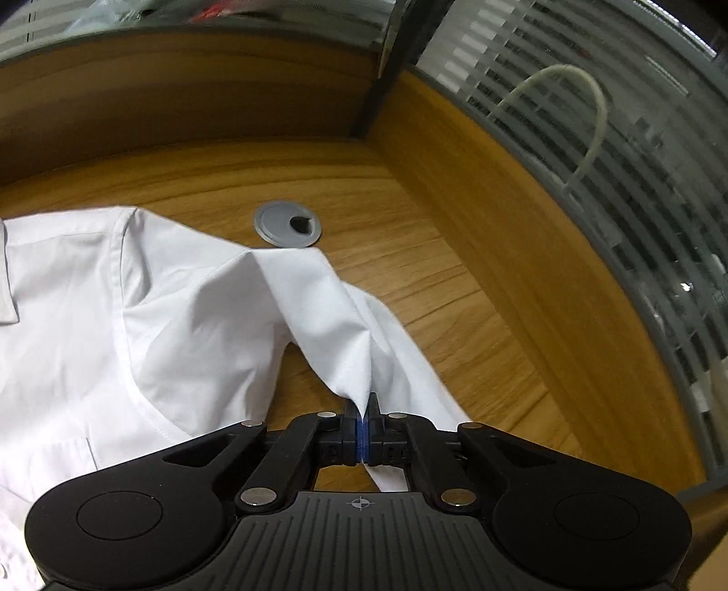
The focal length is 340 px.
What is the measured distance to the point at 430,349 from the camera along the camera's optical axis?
254 mm

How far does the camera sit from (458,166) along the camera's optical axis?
0.307 metres

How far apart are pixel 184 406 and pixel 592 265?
0.296m

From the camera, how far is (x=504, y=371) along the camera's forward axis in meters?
0.273

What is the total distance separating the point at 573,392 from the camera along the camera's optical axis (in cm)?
26.0

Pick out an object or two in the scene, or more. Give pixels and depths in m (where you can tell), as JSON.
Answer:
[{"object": "shirt", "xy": [137, 318]}, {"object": "corner post", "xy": [387, 68], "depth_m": 0.321}]

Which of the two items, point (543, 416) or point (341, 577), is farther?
point (543, 416)

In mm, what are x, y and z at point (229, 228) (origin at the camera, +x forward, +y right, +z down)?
(242, -100, -65)

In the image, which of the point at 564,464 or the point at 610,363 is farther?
the point at 610,363

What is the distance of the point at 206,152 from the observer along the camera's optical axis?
0.281 m

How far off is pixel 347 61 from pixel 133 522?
1.344 feet

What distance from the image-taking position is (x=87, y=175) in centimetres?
21.3

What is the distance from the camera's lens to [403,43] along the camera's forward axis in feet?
0.962

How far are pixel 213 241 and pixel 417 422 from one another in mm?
189

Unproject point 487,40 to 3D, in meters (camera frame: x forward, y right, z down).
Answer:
(0.232, 0.121, -0.262)

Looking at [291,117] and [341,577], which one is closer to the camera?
[341,577]

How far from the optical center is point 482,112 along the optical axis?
270 millimetres

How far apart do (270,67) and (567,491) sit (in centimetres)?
37.8
